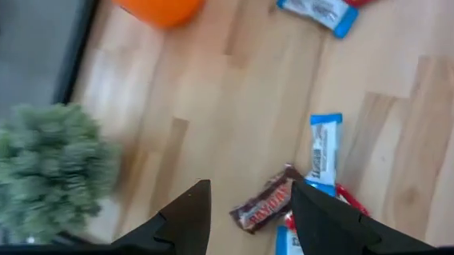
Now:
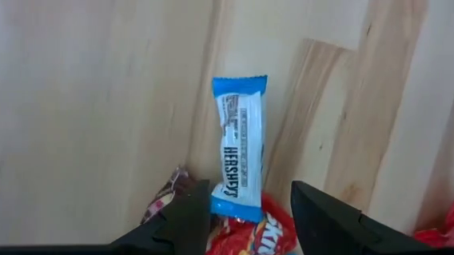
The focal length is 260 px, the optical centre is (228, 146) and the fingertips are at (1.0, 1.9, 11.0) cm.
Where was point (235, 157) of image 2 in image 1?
[319, 155]
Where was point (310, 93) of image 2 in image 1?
[373, 124]
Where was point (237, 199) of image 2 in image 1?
[320, 179]
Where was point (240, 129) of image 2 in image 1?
[323, 141]
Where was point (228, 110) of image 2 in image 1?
[316, 131]
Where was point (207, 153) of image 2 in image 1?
[305, 154]
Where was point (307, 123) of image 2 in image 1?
[372, 142]
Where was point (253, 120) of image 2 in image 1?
[331, 136]
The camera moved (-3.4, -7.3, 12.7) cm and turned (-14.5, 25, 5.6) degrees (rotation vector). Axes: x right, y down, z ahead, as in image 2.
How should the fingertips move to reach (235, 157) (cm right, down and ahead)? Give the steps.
Same point in image 1: (319, 155)
Lens distortion: small
Without the rotation = (319, 155) rotated by (14.5, -25, -5.6) degrees = (200, 85)
Parallax in y = 85 - 157 = -72 px
Pixels from centre = 85 - 146 = -61 px
Depth = (focal length * move down - pixels from centre * move ahead) / parallax = (260 * (-7.3) - (-61) * 12.7) / (-72) = (-1898 - (-774.7)) / (-72) = -1123.3 / (-72) = 15.6 cm
Right of the camera = (x - centre x) * depth / focal length = (235 - 228) * 15.6 / 260 = 0.4 cm
Down from the camera = (y - centre y) * depth / focal length = (157 - 146) * 15.6 / 260 = 0.7 cm
Offset = (right, down, depth) - fingertips = (0.4, 0.7, 15.6) - (1.0, 1.9, 11.0) = (-0.6, -1.2, 4.6) cm
Would the fingertips close on that exact spot? no
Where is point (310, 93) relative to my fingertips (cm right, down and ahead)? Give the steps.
Same point in image 1: (373, 124)
Lens distortion: small
Without the rotation = (373, 124) rotated by (14.5, -25, -5.6) degrees = (245, 53)
Parallax in x = 245 - 310 = -65 px
Pixels from centre = 245 - 228 = 17 px
Depth = (focal length * move right - pixels from centre * move ahead) / parallax = (260 * (-3.4) - 17 * 12.7) / (-65) = (-884 - 215.9) / (-65) = -1099.9 / (-65) = 16.9 cm
Right of the camera = (x - centre x) * depth / focal length = (310 - 228) * 16.9 / 260 = 5.3 cm
Down from the camera = (y - centre y) * depth / focal length = (93 - 146) * 16.9 / 260 = -3.4 cm
Offset = (right, down, depth) - fingertips = (5.3, -3.4, 16.9) - (1.0, 1.9, 11.0) = (4.3, -5.3, 5.9) cm
Would the fingertips close on that exact spot? no
